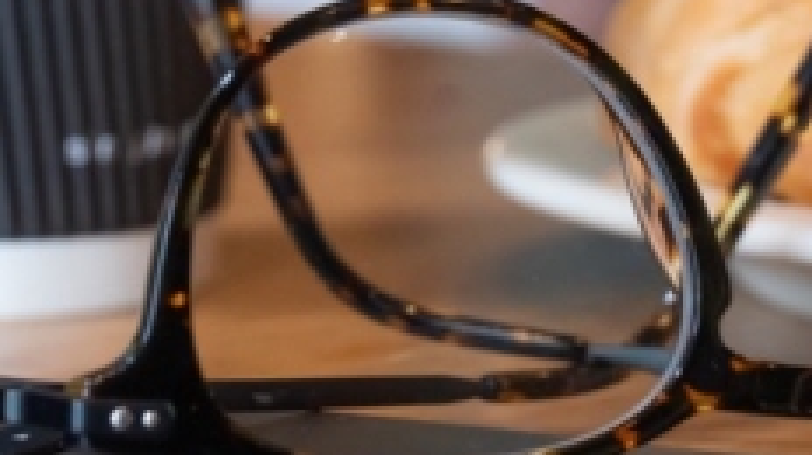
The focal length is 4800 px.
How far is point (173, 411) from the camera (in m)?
0.38
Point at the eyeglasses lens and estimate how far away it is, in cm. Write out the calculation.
Position in the image: (442, 239)
Endpoints: (229, 173), (677, 313)
Size in the image = √((677 − 229)² + (313 − 173)²) = 469 px
Real size ≈ 4.7 cm
Distance = focal length × real size / size in the image = 4800 × 4.7 / 469 = 48.1 cm
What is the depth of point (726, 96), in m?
0.45
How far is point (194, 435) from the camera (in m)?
0.38
